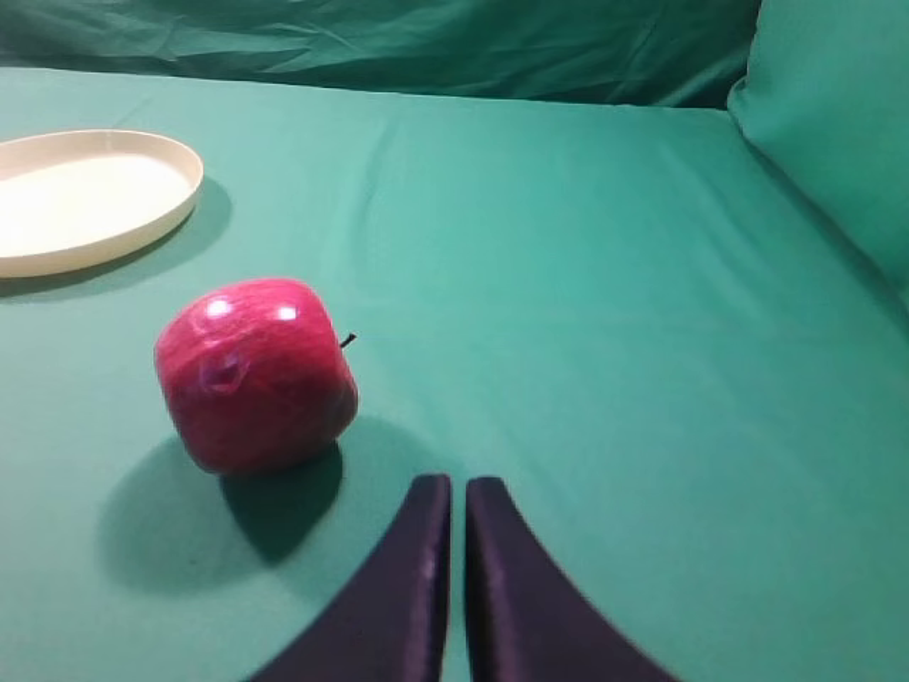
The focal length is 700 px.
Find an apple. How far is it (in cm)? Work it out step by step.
Position in the image: (257, 372)
Edges: (234, 285), (289, 465)
Apparent span = √((289 − 234)² + (465 − 285)²) = 188 px
True span ≈ 7.4 cm
Distance from the camera = focal length × true span ÷ apparent span = 700 × 7.4 ÷ 188 = 27.6 cm
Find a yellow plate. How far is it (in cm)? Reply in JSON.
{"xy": [85, 192], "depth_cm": 48.3}
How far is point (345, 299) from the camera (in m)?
0.407
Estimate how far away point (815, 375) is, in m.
0.360
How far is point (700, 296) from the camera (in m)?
0.418
